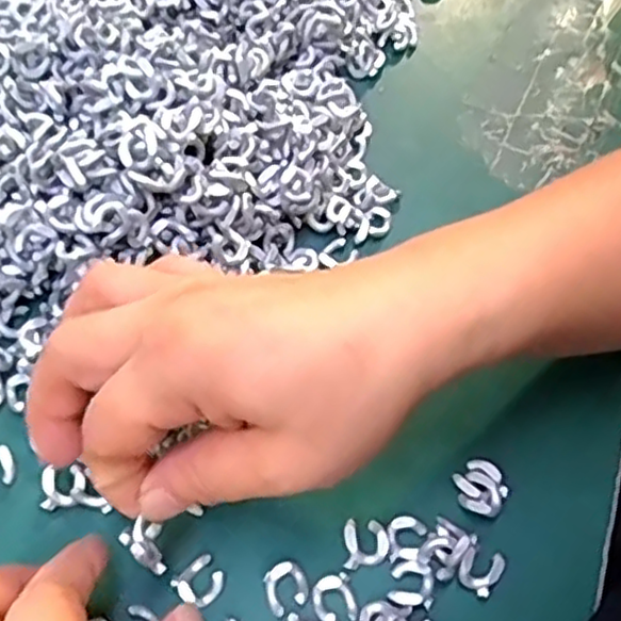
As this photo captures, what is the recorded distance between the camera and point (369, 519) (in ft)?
0.864

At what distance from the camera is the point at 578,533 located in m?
0.263

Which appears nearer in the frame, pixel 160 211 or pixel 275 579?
pixel 275 579

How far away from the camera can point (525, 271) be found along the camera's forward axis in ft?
0.688

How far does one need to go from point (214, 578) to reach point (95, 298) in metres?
0.102

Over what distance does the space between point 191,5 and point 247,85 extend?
0.188ft

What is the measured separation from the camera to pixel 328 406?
0.642 ft

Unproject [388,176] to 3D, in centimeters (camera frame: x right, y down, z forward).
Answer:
(3.6, -6.1, 33.7)

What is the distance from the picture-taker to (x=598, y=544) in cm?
26.1

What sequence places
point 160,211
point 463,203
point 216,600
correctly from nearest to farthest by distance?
point 216,600 → point 160,211 → point 463,203

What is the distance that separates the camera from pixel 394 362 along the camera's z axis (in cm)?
20.0

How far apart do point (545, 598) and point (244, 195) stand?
0.188 metres

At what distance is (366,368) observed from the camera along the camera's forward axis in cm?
19.8

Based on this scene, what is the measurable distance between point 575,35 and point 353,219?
0.558 feet

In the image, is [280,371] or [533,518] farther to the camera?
[533,518]

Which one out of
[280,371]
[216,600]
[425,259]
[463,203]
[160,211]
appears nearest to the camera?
[280,371]

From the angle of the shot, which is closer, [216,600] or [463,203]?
[216,600]

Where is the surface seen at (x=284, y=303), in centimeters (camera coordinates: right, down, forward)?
(-0.7, -0.2, 20.2)

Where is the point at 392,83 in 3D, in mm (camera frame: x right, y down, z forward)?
(41, -112, 365)

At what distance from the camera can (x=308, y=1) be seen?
0.362 m

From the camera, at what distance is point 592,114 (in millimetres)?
354

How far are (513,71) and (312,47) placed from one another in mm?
103
